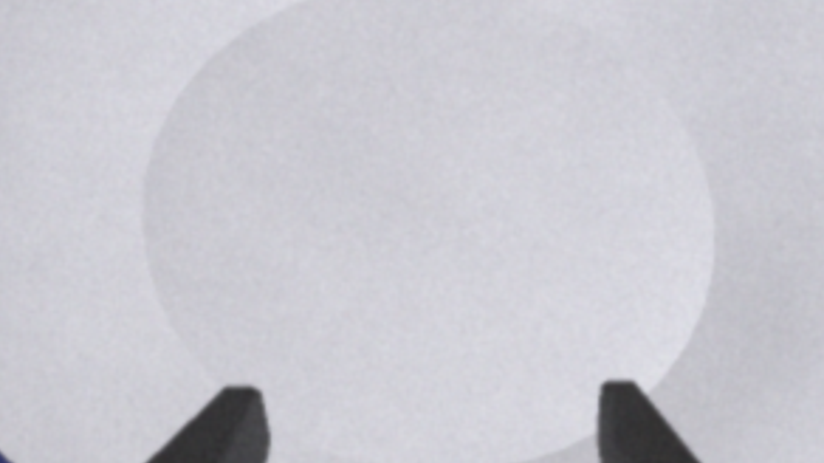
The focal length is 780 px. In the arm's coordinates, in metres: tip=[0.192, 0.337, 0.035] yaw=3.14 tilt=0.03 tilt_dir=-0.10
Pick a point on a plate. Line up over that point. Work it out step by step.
Plate: pixel (416, 131)
Spot straight below the gripper: (461, 177)
Error right in the image ≈ -0.010 m
Error up in the image ≈ 0.012 m
Image right, in the arm's axes = (cos(yaw), sin(yaw)) = (cos(3.14), sin(3.14)) = (-1.000, 0.002)
Image up, in the arm's axes = (-sin(yaw), cos(yaw)) = (-0.002, -1.000)
Move = error right × image right + error up × image up = -0.010 × (-1.000, 0.002) + 0.012 × (-0.002, -1.000) = (0.010, -0.012) m
Goal = tip + move = (0.192, 0.337) + (0.010, -0.012) = (0.202, 0.325) m
Distance to move = √(0.010² + (-0.012)²) = 0.016 m
Already lined up (within 0.02 m)? 0.016 < 0.02, so yes
